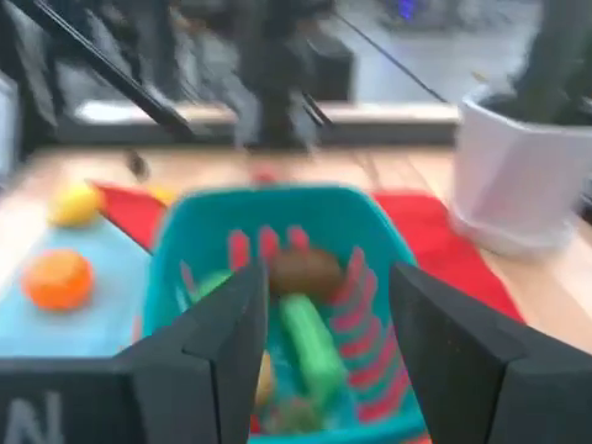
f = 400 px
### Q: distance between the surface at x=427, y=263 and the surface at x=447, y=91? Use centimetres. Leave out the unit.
321.3

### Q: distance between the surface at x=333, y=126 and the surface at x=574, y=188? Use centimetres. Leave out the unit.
36.4

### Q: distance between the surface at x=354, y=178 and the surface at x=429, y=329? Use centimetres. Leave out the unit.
48.1

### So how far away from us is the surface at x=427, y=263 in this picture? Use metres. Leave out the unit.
0.402

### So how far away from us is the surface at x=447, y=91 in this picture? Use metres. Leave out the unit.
3.223

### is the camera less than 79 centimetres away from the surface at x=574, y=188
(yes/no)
yes

